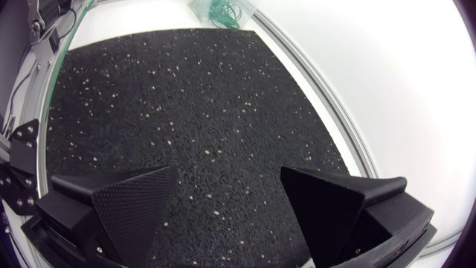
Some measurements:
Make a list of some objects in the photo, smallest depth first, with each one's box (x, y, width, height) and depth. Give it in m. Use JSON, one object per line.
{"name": "black speckled rubber mat", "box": [47, 29, 300, 238], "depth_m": 0.304}
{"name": "green string bundle", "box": [208, 0, 34, 29], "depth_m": 0.439}
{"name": "clear plastic bag", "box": [189, 0, 68, 29], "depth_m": 0.445}

